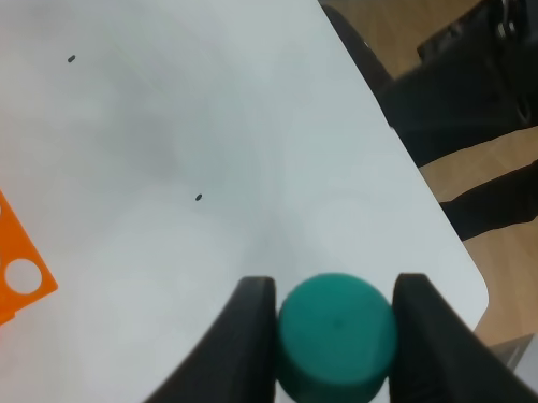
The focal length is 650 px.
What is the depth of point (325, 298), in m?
0.110
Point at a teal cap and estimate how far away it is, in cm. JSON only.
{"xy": [336, 341], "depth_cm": 10.5}
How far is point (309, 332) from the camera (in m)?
0.105
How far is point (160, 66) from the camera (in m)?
0.491
